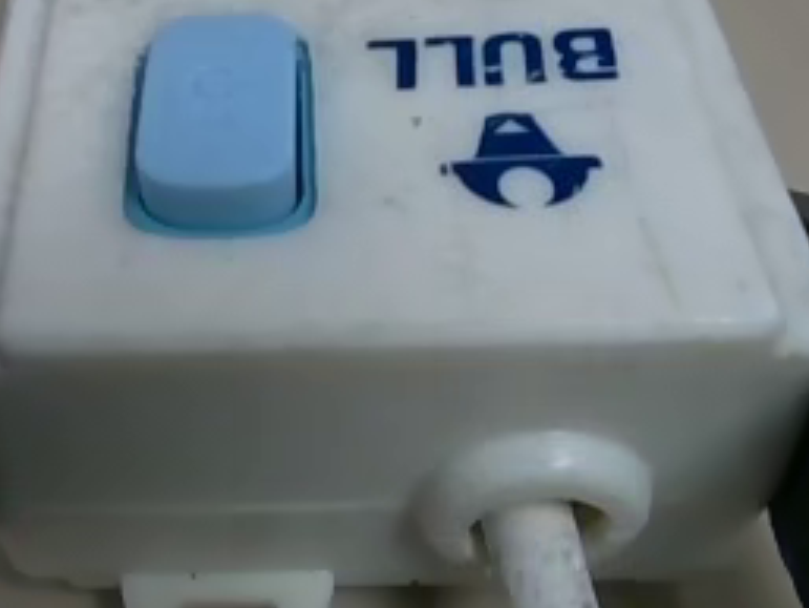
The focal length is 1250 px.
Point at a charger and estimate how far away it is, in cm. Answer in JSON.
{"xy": [382, 259], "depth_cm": 7.8}
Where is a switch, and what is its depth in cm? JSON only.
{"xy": [221, 118], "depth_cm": 8.3}
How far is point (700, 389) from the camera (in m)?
0.076
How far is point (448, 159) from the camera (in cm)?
8.4
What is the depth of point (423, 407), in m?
0.078
